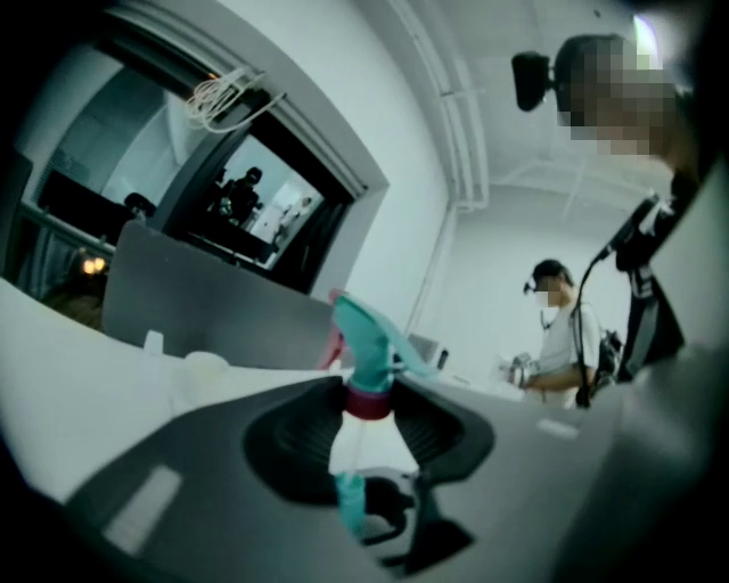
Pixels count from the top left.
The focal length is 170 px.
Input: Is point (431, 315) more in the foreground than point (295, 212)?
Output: No.
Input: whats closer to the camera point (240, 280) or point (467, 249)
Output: Point (240, 280).
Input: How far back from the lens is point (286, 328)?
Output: 44.3 centimeters.
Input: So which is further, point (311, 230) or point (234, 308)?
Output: Point (311, 230).
